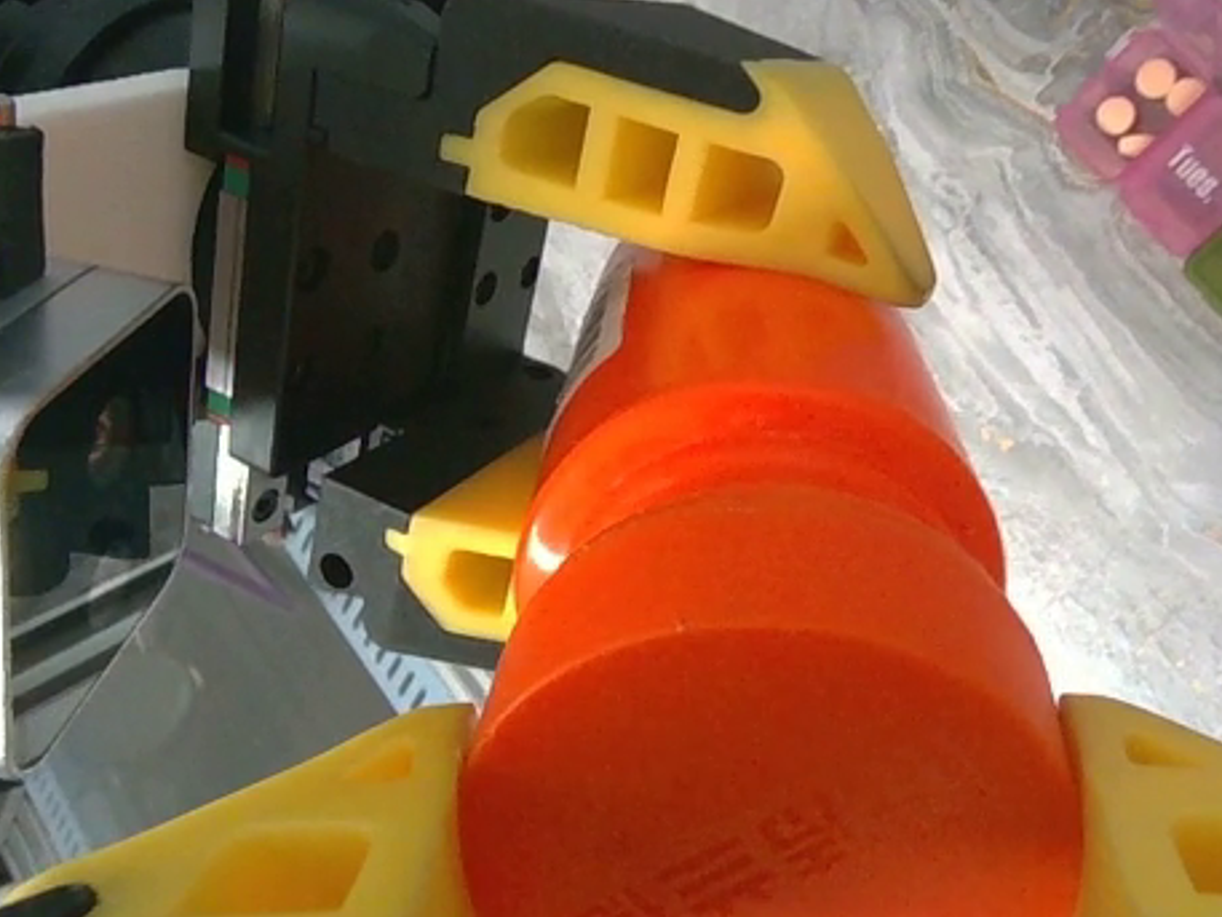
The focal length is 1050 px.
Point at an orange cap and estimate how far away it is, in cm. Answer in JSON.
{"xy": [766, 779], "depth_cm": 7.4}
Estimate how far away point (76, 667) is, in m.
0.11
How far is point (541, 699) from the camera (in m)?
0.07
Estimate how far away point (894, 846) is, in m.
0.08
